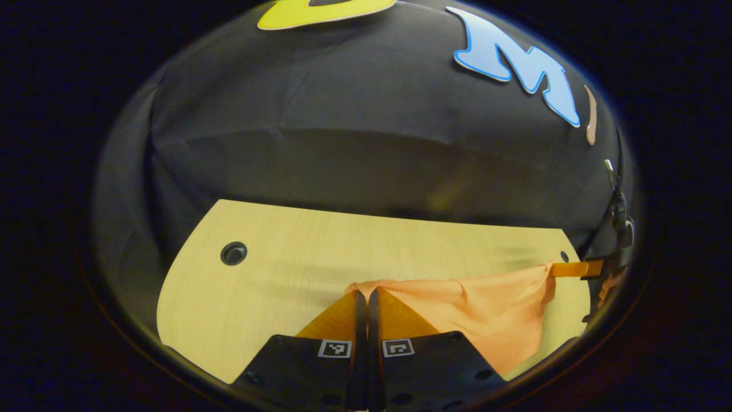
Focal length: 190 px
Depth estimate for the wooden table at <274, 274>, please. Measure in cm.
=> Estimated at 24.9 centimeters.
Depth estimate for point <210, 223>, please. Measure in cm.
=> Estimated at 30.1 centimeters.
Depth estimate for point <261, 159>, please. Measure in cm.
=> Estimated at 31.2 centimeters.
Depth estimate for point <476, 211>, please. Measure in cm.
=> Estimated at 39.4 centimeters.
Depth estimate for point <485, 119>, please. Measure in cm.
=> Estimated at 25.4 centimeters.
